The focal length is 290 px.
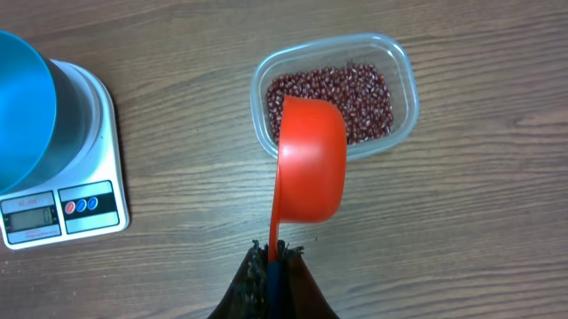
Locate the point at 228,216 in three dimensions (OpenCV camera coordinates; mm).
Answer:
(-64, 70, 347)

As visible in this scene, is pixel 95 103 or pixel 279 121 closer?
pixel 279 121

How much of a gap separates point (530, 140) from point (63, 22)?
0.612 m

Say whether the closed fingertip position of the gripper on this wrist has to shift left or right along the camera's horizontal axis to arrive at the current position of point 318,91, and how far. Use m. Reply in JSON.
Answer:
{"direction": "right", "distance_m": 0.039}

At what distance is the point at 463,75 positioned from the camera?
34.6 cm

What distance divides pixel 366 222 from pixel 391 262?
2.08 inches

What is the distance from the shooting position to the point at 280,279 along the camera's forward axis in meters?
0.075

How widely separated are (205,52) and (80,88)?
0.491ft

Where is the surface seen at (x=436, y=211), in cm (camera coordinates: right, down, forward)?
(17.9, 6.2, 33.2)

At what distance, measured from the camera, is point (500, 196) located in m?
0.329

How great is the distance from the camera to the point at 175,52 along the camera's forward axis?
37.2 centimetres

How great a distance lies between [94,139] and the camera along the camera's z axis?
0.335m

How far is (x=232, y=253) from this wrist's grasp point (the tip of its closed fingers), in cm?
26.6

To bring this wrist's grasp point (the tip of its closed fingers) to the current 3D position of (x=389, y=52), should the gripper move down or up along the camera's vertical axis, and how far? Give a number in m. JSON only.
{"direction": "up", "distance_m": 0.140}

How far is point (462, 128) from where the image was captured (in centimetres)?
34.0

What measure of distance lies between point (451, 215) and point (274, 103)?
0.240m

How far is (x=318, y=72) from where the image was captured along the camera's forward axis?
0.322 meters

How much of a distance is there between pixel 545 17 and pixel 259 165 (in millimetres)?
390

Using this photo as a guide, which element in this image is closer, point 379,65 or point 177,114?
point 379,65

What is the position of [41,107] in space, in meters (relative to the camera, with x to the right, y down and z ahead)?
(-0.283, -0.060, 0.336)

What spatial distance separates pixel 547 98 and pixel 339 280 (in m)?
0.325

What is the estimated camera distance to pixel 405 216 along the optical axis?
0.334m

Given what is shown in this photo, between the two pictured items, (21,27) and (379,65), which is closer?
(379,65)

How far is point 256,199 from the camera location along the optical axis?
347 millimetres

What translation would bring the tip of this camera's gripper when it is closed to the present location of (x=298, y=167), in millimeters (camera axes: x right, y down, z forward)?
(6, -32, 4)

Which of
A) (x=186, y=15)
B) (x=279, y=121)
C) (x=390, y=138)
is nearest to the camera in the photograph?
(x=390, y=138)

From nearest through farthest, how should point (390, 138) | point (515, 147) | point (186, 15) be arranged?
point (390, 138) → point (515, 147) → point (186, 15)
